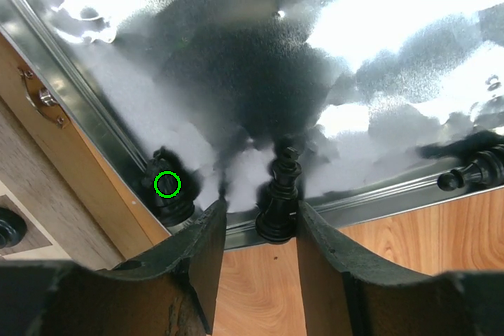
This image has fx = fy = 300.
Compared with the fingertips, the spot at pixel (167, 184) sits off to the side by 1.7 inches to the left.
